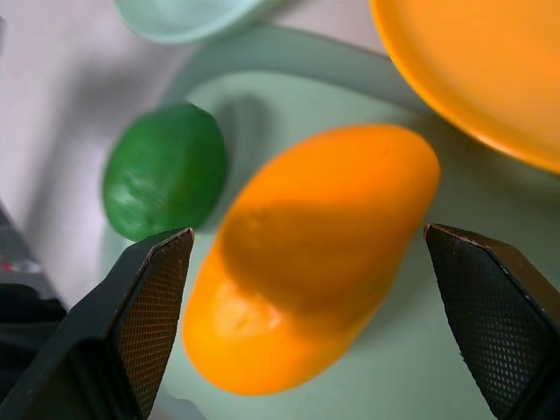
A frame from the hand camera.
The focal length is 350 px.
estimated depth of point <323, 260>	9 cm
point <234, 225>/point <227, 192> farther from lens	Point <227, 192>
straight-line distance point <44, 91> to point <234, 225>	30 cm
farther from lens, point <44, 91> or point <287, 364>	Point <44, 91>
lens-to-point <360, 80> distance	14 cm
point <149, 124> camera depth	15 cm
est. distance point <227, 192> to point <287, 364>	10 cm
